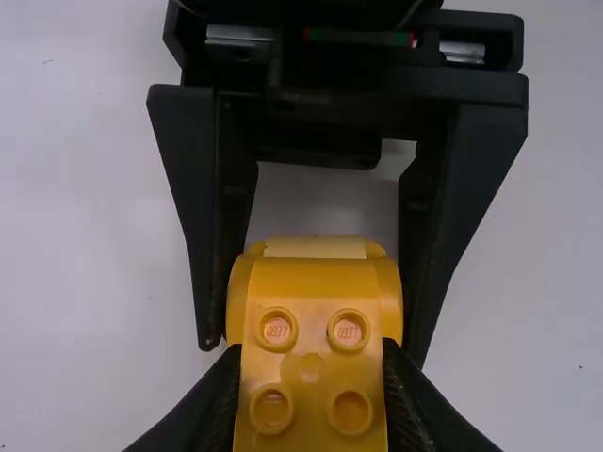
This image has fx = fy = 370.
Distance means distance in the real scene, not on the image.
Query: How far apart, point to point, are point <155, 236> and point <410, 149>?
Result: 12.0 cm
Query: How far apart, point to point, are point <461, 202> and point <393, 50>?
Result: 4.3 cm
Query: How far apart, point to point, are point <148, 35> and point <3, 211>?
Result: 12.0 cm
